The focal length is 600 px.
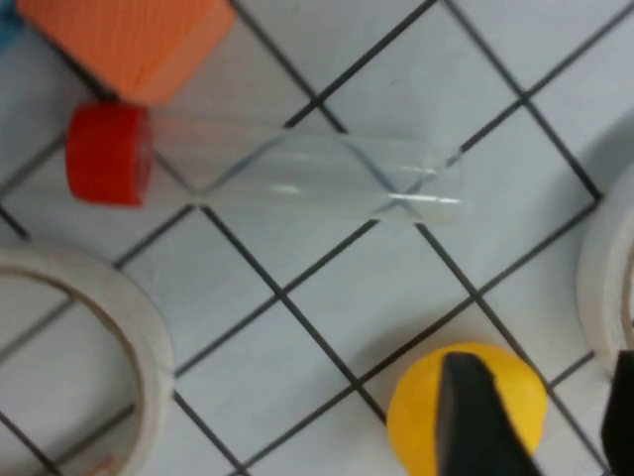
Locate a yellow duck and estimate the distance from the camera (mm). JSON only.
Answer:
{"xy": [416, 407], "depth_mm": 179}

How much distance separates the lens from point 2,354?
195mm

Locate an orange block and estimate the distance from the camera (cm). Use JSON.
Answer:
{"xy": [130, 41], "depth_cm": 14.9}

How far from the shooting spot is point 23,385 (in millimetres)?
197

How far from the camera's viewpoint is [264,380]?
0.20 meters

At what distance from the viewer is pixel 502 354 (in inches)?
7.29

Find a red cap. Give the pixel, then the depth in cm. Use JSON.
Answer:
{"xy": [110, 153], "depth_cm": 16.0}

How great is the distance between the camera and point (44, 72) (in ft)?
0.60

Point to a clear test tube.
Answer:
(298, 182)

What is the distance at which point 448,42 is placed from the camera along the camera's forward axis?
0.19m

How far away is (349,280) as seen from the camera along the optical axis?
19.5 cm

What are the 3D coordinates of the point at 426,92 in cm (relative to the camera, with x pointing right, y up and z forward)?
(3.4, 4.7, 18.9)

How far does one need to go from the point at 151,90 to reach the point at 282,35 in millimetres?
48

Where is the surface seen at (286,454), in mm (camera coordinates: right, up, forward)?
(-11, -70, 203)

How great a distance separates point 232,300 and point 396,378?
6.0 centimetres

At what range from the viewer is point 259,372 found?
19.9cm

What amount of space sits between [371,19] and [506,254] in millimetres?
85

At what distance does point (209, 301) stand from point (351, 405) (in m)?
0.06
